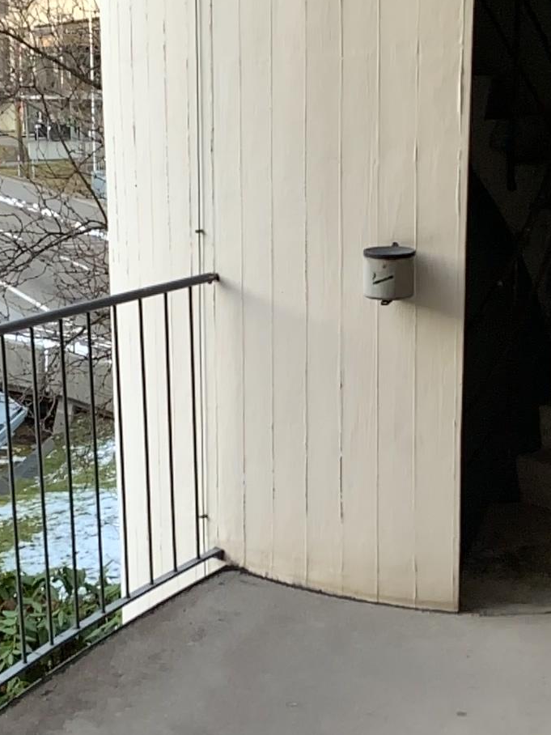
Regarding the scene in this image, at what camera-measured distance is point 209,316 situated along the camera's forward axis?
432 cm

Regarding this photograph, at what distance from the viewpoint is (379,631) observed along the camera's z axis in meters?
3.92

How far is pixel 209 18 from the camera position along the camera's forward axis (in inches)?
161

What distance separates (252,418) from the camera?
4250 mm

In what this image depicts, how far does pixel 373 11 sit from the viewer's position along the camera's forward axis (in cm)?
378

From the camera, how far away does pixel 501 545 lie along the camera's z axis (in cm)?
467

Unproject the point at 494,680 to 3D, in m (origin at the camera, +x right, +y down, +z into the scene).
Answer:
(0.61, 0.86, 3.60)

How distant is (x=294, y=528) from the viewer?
4239mm

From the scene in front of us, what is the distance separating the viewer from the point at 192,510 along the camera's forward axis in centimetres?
465

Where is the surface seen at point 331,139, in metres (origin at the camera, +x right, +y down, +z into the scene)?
(0.17, -0.69, 3.92)

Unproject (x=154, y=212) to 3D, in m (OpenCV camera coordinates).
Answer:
(-0.41, -0.53, 4.41)

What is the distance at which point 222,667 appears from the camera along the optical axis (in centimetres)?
366
